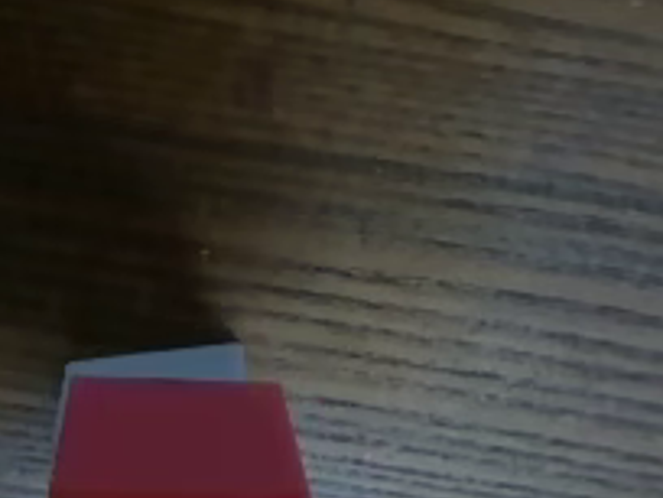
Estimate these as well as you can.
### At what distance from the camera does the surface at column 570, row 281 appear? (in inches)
6.3 inches.

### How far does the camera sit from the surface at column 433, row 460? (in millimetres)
163 millimetres.

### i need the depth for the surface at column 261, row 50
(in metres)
0.142 metres.

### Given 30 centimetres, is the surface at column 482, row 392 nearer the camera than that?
Yes.

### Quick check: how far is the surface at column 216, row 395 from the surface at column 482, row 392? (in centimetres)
5.2 centimetres.

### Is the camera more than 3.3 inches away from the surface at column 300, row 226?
Yes.

